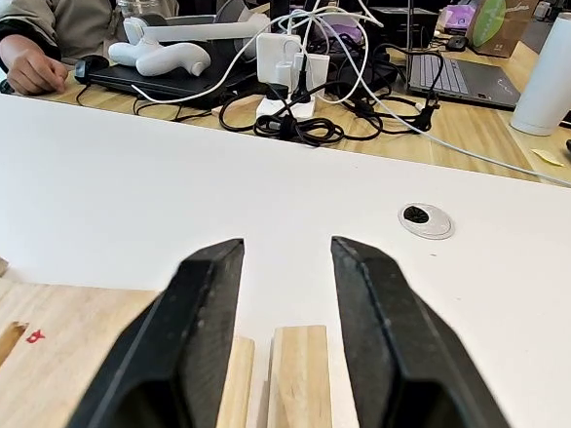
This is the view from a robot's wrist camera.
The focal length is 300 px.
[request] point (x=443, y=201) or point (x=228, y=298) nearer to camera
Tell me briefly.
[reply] Point (x=228, y=298).
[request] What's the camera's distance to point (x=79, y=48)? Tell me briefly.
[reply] It's about 83.5 cm away.
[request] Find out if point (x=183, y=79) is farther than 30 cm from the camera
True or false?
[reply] True.
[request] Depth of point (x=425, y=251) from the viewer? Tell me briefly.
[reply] 29.2 cm from the camera.
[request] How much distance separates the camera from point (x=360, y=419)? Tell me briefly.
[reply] The camera is 6.7 cm from point (x=360, y=419).
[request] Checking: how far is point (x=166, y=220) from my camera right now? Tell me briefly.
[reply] I'd estimate 30.8 cm.
